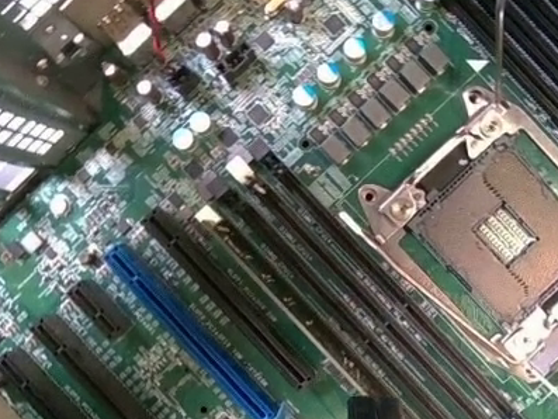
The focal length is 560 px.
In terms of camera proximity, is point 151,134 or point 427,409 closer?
point 427,409

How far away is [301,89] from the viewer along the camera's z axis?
0.703 ft

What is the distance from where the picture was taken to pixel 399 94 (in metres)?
0.211

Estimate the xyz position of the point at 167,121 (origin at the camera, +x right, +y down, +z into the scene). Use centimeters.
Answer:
(-4.4, -3.5, 23.0)

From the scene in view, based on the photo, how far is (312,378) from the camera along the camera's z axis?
215mm

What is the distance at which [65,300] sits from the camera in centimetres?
23.0

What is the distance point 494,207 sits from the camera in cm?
20.8

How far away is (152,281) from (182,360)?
0.035 metres

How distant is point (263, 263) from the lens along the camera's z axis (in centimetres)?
21.9

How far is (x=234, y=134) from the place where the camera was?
22.5 centimetres

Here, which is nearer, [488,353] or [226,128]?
[488,353]

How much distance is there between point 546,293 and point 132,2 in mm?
192

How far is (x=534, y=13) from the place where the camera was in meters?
0.209

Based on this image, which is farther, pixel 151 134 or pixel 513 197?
pixel 151 134

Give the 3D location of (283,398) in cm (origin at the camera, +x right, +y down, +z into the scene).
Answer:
(0.2, 7.6, 21.7)

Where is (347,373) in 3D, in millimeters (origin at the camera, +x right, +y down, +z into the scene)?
(27, 65, 212)

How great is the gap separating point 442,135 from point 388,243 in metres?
0.047

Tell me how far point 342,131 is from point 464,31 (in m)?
0.062

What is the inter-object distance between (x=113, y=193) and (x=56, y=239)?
0.030 m

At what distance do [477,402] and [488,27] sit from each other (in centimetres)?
14.6

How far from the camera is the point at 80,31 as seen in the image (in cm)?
21.4
